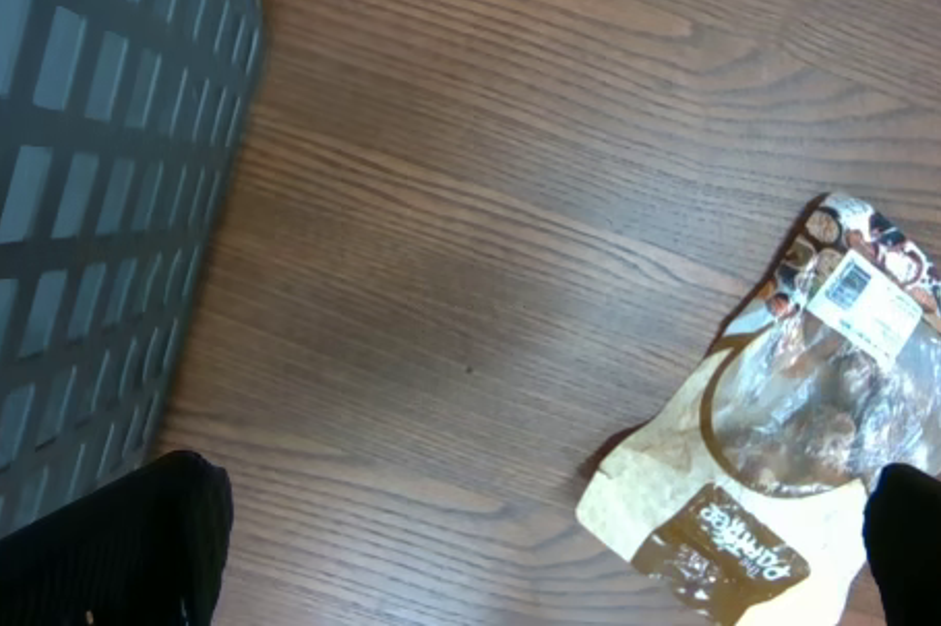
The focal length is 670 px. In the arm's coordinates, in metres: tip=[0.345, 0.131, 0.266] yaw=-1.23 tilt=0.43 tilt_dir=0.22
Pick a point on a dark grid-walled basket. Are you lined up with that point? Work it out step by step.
Dark grid-walled basket: at (21, 193)
Spot straight below the gripper: (511, 301)
Error right in the picture ~ -0.135 m
Error up in the picture ~ 0.047 m
Picture right, in the arm's axes = (cos(yaw), sin(yaw)) = (cos(-1.23), sin(-1.23)) = (0.334, -0.942)
Picture up, in the arm's axes = (-sin(yaw), cos(yaw)) = (0.942, 0.334)
Move = error right * picture right + error up * picture up = -0.135 * (0.334, -0.942) + 0.047 * (0.942, 0.334) = (-0.001, 0.143) m
Goal = tip + move = (0.345, 0.131) + (-0.001, 0.143) = (0.344, 0.274) m
Length of the move = sqrt((-0.001)**2 + 0.143**2) = 0.143 m
Lined up (within 0.02 m)? 0.143 >= 0.02, so no
